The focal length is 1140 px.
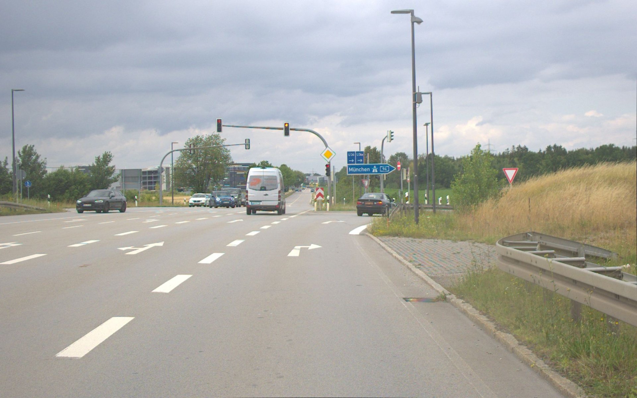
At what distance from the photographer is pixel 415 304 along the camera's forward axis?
15387mm

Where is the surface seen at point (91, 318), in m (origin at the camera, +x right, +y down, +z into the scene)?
(-2.63, 1.44, 13.32)

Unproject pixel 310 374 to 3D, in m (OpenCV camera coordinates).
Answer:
(-0.05, 1.50, 9.54)

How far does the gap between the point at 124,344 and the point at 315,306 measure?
4321 mm

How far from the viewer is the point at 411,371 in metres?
9.65

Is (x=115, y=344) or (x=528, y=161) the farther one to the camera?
(x=528, y=161)

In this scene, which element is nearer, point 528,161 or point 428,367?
point 428,367

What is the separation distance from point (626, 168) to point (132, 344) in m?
45.3

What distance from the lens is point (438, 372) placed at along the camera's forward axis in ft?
31.9

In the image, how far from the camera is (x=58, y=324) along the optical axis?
12.8m

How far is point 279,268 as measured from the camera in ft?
71.6

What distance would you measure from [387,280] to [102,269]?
543 centimetres

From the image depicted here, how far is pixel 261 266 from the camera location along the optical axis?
73.8 ft

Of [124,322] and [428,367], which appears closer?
[428,367]

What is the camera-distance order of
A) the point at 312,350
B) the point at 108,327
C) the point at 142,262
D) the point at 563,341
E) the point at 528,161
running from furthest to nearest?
the point at 528,161 > the point at 142,262 > the point at 108,327 > the point at 312,350 > the point at 563,341

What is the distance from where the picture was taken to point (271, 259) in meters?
24.9

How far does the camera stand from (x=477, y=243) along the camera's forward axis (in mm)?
30125

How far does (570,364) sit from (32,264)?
1546 cm

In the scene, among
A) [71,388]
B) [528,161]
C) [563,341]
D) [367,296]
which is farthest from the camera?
[528,161]

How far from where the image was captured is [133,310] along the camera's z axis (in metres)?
14.3

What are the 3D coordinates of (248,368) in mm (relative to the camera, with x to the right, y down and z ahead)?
(-592, 1496, 9869)

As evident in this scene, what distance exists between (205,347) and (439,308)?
479 centimetres

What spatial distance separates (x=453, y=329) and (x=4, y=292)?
7173 mm
